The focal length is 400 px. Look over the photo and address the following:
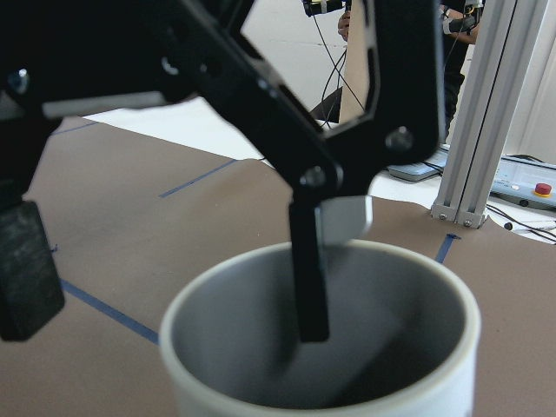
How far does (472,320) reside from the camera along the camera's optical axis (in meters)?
0.10

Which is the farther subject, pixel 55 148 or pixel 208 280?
pixel 55 148

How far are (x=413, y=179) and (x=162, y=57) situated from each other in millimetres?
915

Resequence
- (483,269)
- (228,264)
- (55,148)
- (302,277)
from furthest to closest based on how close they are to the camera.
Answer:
(55,148) > (483,269) > (228,264) > (302,277)

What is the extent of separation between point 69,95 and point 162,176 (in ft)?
1.99

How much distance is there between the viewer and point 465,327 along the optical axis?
103 millimetres

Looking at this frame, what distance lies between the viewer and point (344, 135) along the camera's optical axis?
10.1 cm

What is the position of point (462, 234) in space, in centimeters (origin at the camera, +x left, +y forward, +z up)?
(-24.9, 54.5, -3.7)

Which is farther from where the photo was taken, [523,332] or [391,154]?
[523,332]

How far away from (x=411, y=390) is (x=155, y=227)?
1.633ft

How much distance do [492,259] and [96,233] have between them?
0.50m

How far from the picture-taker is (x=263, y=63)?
0.10m

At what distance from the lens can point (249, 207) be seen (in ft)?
1.97

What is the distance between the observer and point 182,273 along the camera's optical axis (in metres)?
0.46

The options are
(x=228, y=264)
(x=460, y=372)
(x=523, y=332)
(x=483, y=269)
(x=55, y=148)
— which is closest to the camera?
(x=460, y=372)

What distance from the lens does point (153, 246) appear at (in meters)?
0.50

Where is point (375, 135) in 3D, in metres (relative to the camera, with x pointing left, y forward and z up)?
(-0.023, 0.098, 0.017)

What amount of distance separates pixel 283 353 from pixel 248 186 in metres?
0.52

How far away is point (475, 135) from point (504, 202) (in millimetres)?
436

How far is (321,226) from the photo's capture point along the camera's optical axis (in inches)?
4.38

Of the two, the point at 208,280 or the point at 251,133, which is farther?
the point at 208,280

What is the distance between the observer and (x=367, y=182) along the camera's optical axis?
0.340 ft

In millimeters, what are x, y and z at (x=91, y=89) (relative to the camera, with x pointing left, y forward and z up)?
(46, 99, 29)
